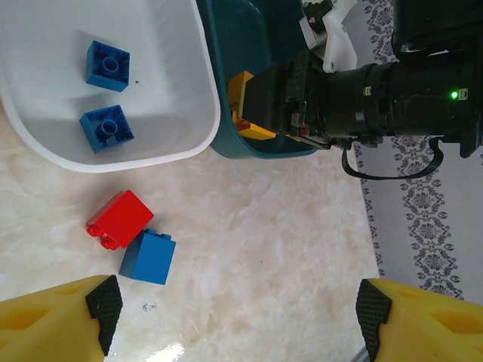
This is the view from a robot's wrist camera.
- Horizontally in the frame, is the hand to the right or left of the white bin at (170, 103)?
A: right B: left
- A
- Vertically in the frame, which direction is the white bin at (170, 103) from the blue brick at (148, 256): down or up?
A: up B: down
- A
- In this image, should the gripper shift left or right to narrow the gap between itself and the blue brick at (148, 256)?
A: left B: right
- A
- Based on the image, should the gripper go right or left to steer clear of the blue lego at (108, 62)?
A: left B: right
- B
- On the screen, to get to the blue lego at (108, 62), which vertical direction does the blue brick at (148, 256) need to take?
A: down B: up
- B
